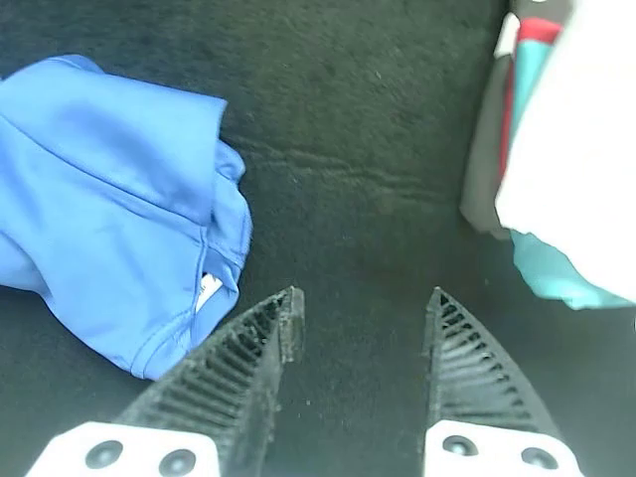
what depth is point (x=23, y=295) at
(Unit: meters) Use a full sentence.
Measured from the camera, point (x=23, y=295) is 0.275 meters away.
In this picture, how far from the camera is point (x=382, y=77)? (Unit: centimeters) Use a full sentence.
The camera sees point (x=382, y=77) at a depth of 27.5 centimeters.
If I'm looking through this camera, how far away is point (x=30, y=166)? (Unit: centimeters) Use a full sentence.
Point (x=30, y=166) appears at a camera distance of 23.4 centimeters.
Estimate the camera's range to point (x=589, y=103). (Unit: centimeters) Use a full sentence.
Relative to the camera, point (x=589, y=103) sits at a depth of 20.5 centimeters.
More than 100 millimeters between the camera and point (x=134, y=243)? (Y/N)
Y
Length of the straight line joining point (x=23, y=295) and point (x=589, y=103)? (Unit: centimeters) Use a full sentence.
In the real scene, point (x=23, y=295) and point (x=589, y=103) are separated by 32.8 centimeters, point to point.
